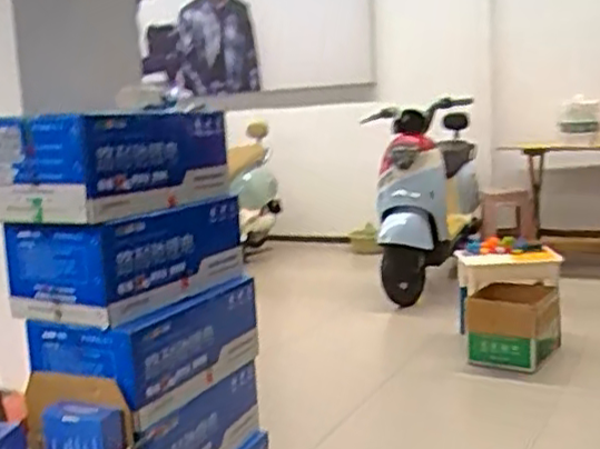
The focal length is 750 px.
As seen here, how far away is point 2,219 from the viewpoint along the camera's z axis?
1475 mm

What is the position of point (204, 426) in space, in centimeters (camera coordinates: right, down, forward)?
(-20.9, 44.0, 162.1)

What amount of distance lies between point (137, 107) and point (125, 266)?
43.0 cm

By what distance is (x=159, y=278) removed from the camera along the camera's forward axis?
1551mm

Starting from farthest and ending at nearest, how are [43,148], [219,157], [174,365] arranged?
[219,157], [174,365], [43,148]

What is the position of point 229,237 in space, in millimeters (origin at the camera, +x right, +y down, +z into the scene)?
(-165, 30, 1749)

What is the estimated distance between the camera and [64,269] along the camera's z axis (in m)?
1.455

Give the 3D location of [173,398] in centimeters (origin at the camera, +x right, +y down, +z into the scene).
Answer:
(-25.4, 34.8, 148.5)

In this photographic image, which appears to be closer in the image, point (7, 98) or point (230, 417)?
point (7, 98)

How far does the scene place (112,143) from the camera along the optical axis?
1403 millimetres

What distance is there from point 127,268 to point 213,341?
0.318 metres

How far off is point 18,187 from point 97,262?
214 millimetres

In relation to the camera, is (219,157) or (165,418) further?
(219,157)

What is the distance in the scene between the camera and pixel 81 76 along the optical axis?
5.685 feet

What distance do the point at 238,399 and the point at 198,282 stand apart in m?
0.342

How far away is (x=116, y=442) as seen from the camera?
1.390 metres

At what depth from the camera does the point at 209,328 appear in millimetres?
1662

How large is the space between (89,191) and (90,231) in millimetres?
75

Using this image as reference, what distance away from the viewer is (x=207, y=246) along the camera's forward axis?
5.478 feet

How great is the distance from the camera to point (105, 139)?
1.387 metres

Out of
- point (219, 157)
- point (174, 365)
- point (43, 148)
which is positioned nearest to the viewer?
point (43, 148)

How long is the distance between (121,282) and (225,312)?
0.357 m
